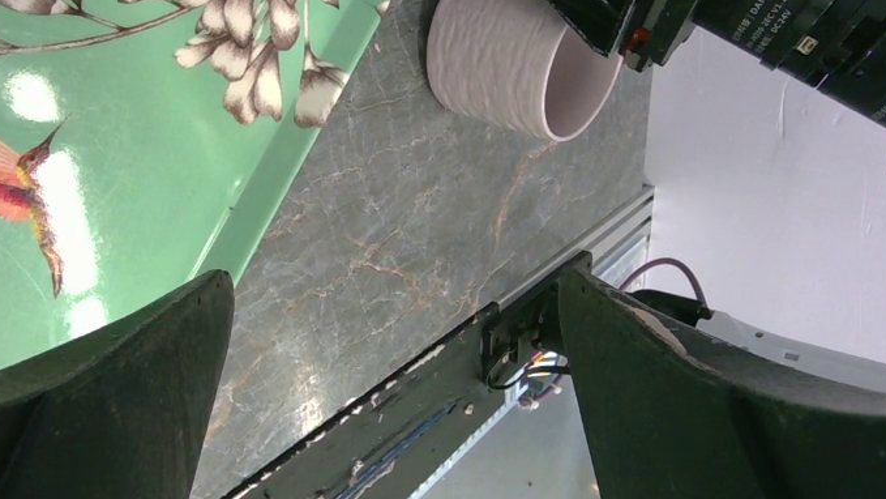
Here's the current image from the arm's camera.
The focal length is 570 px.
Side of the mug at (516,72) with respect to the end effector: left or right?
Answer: Right, judging by the image.
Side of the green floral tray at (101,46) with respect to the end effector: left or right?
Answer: Left, judging by the image.
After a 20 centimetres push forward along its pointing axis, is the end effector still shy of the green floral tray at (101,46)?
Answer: No.
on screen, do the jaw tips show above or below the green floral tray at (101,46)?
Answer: The jaw tips appear below the green floral tray at (101,46) in the image.
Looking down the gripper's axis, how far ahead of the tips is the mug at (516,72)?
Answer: That'd be 18 centimetres.
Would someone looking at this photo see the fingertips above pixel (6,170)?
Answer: No.
